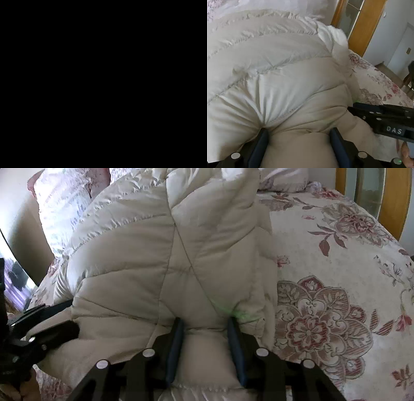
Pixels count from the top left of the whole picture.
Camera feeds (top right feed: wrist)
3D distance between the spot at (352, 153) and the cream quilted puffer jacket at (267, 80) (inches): 3.6
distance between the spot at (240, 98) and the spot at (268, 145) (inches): 1.8
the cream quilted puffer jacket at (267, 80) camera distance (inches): 4.3
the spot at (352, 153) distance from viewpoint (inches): 2.8
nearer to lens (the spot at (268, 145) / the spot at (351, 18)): spot at (268, 145)
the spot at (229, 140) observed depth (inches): 2.9
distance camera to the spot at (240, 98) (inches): 3.6
